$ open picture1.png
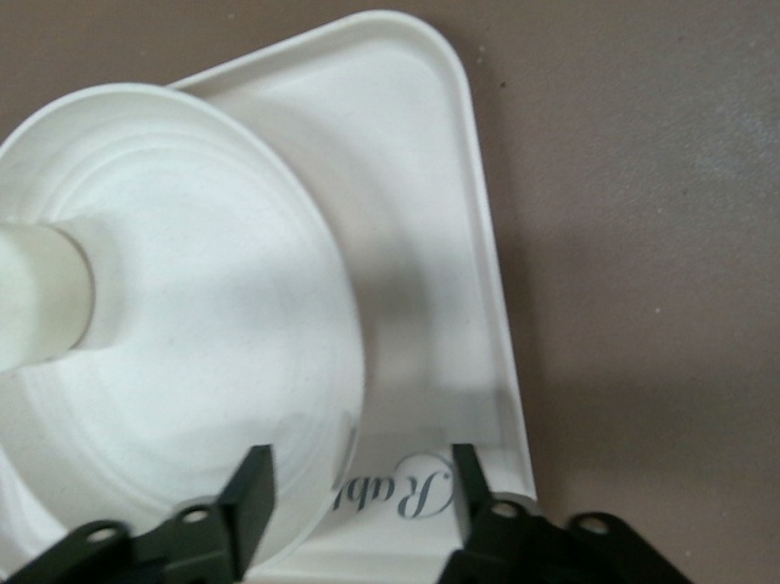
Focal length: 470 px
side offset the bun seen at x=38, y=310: 5.4 inches to the left.
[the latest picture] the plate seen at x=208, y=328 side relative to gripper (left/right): Left.
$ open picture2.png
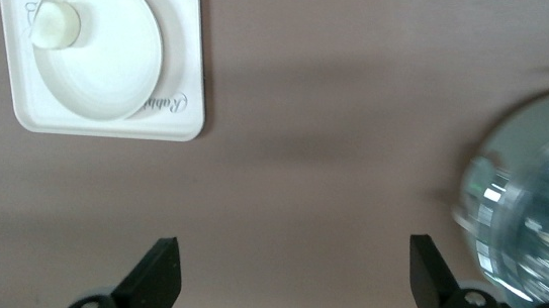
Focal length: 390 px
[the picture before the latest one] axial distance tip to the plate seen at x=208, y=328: 1.7 inches.
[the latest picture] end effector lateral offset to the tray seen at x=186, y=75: 6.3 inches to the left.
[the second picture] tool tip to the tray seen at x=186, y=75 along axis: 13.9 inches.
